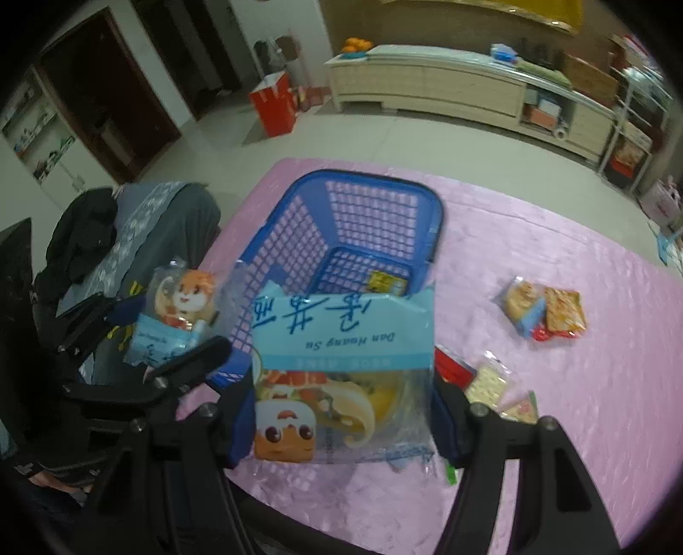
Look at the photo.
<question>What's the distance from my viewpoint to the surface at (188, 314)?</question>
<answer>4.7 inches</answer>
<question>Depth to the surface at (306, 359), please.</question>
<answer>3.6 inches</answer>
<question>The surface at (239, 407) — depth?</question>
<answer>3.0 inches</answer>
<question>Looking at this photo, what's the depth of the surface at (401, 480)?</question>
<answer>9.2 inches</answer>
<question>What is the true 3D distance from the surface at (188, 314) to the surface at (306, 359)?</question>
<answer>2.9 inches</answer>
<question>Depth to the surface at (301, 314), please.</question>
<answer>3.8 inches</answer>
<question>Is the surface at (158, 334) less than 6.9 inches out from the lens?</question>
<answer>yes</answer>
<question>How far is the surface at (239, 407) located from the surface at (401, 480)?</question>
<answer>10.1 inches</answer>
